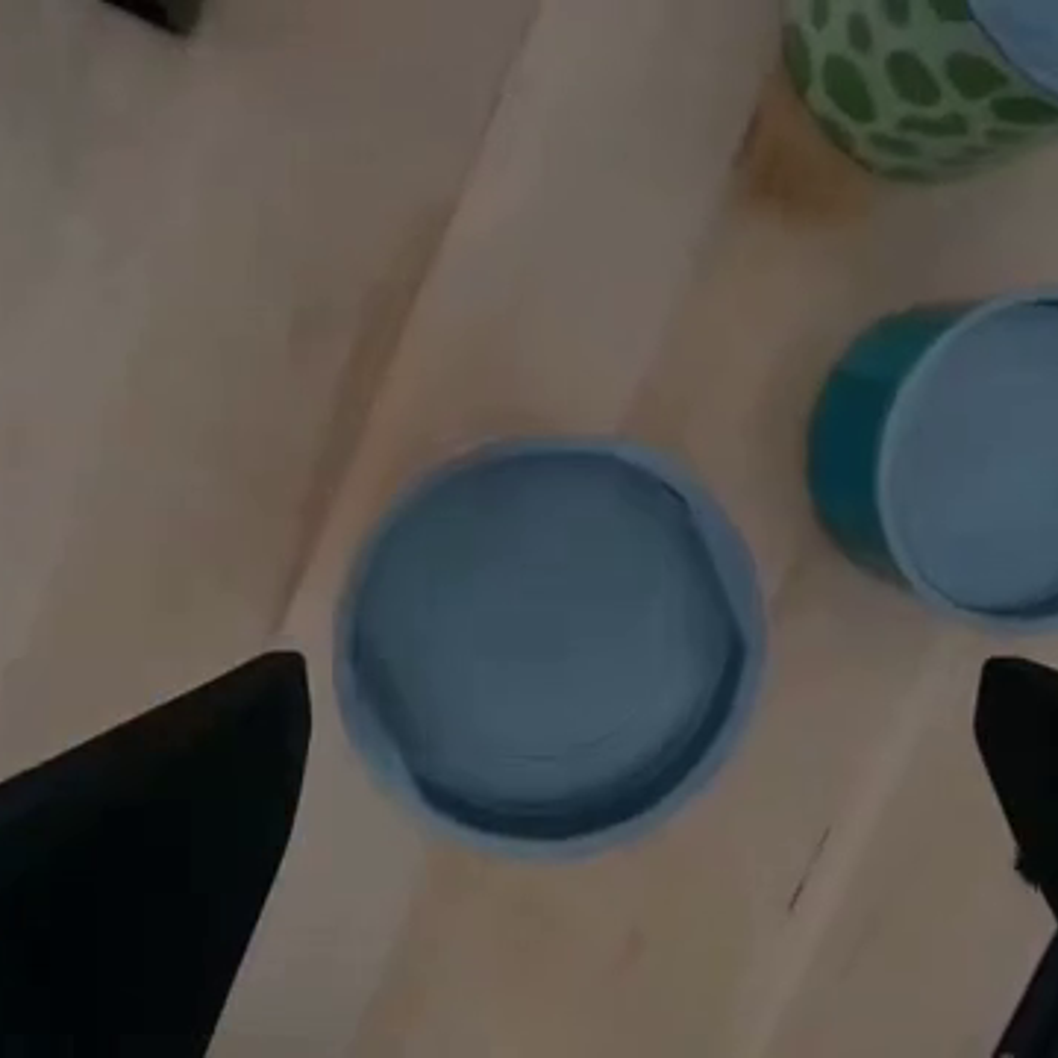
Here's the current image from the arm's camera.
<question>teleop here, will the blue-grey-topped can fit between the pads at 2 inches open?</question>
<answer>No.</answer>
